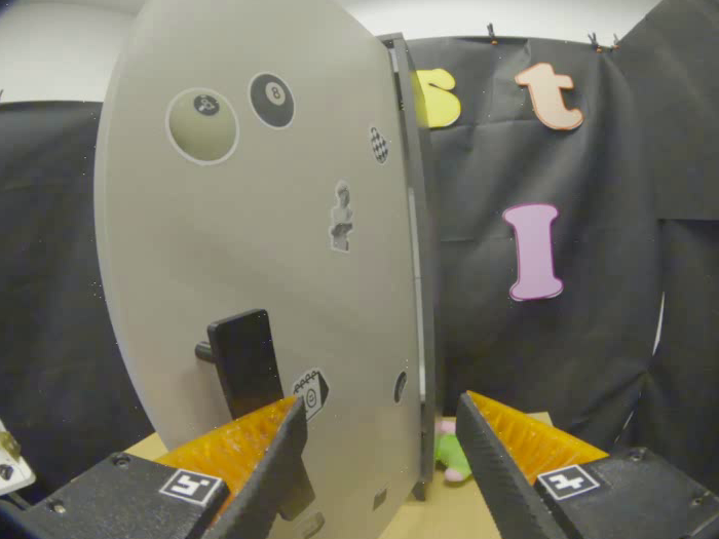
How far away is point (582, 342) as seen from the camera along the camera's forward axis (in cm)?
84.2

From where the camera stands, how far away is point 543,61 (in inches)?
30.31

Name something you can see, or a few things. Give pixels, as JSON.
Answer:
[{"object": "shoe cabinet door", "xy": [256, 247]}, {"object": "dark handle", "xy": [246, 363]}]

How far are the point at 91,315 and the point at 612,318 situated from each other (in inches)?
72.21

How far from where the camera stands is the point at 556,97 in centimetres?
78.2

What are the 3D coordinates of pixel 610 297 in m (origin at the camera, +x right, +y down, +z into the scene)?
(0.771, 0.098, 0.798)

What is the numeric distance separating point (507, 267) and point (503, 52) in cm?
87.2

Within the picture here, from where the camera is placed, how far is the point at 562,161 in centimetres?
81.3

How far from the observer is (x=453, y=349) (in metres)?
0.97

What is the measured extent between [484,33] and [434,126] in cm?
53.6

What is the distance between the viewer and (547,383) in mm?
890

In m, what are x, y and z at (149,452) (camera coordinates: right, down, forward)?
(-0.637, 0.627, 0.684)

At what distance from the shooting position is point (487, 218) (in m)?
0.91

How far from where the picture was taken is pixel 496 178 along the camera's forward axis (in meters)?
0.89

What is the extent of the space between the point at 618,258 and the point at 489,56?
2.892ft
